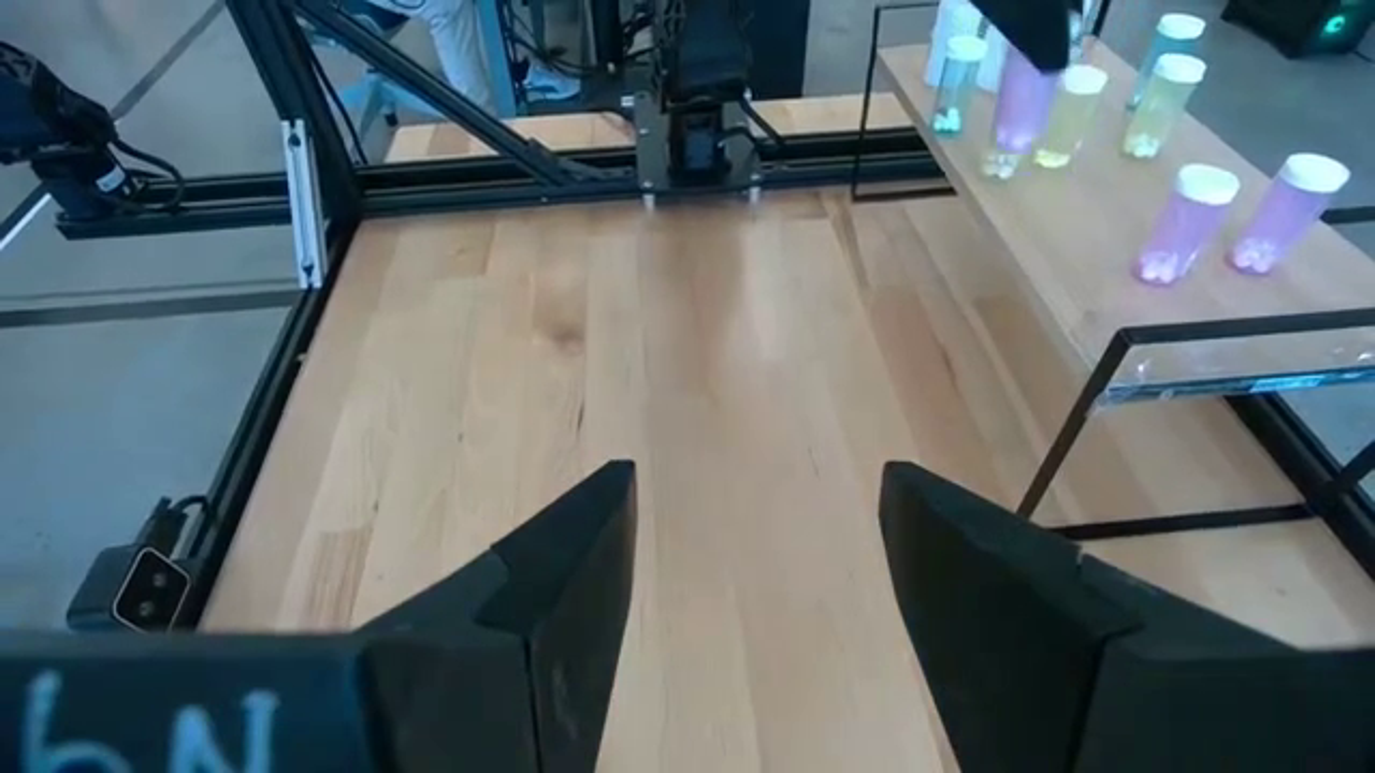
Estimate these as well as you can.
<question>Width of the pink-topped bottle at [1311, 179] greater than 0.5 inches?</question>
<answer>Yes</answer>
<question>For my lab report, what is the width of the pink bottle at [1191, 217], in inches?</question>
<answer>The pink bottle at [1191, 217]: about 1.1 inches.</answer>
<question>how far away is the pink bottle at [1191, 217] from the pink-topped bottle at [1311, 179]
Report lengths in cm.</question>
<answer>It comes to 6.0 centimeters.</answer>
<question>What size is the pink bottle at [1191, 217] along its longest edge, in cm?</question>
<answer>I'd put the pink bottle at [1191, 217] at 6.5 centimeters.</answer>
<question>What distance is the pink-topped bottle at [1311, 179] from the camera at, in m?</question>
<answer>Around 0.345 meters.</answer>
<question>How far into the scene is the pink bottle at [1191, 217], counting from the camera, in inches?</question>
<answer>13.8 inches.</answer>
